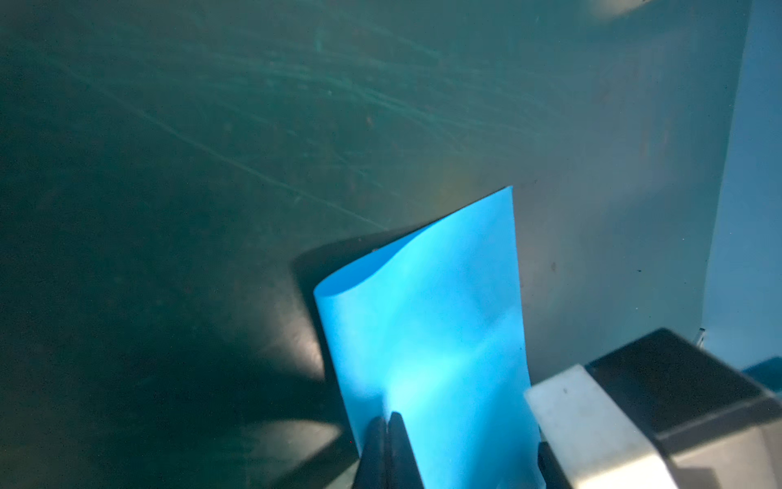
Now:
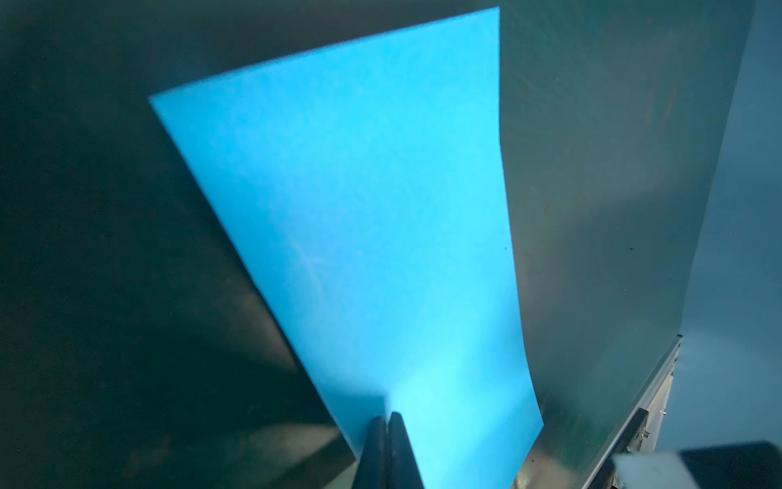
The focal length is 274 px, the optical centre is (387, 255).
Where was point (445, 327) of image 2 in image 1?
[471, 390]
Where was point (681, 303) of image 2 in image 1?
[699, 300]
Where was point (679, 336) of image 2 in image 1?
[702, 330]
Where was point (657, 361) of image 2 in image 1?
hidden
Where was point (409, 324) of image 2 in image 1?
[442, 396]
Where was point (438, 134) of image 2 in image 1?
[455, 249]
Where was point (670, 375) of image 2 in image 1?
hidden
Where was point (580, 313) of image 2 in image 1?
[592, 341]
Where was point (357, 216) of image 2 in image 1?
[397, 330]
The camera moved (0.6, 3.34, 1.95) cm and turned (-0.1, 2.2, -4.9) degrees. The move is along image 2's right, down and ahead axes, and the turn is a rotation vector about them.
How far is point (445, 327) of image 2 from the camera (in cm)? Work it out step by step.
Match in image 1: (471, 390)
Lens distortion: small, but non-square pixels can throw off triangulation
Depth by eye ≈ 10.5 cm
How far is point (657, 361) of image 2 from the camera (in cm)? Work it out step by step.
Match in image 1: hidden, so can't triangulate
Depth by eye ≈ 39.1 cm
